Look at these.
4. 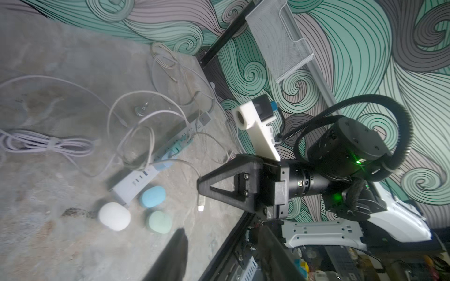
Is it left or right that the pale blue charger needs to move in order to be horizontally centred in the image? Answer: Right.
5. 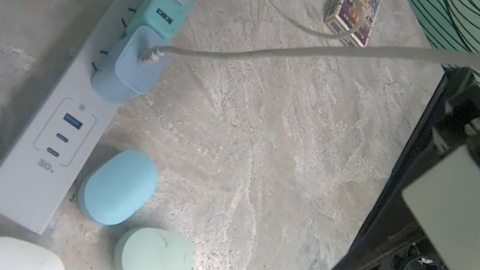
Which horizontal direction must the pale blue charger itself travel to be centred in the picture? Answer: Right.
